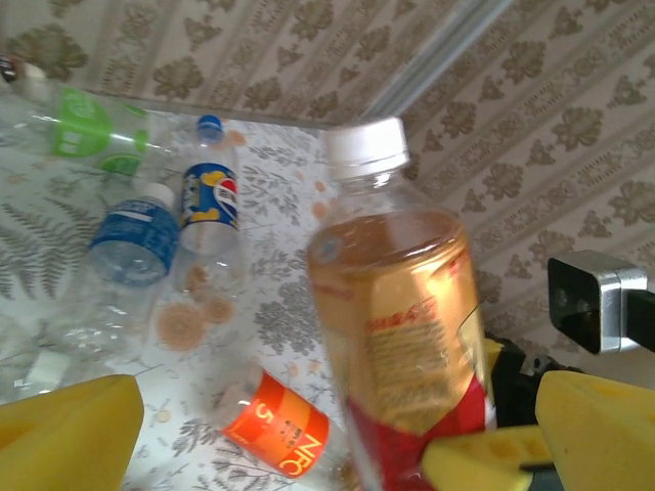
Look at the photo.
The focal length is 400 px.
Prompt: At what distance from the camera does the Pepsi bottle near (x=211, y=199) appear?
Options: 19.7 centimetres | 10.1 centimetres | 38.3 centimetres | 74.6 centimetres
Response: 38.3 centimetres

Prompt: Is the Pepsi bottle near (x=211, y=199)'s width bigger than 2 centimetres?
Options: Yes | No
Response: Yes

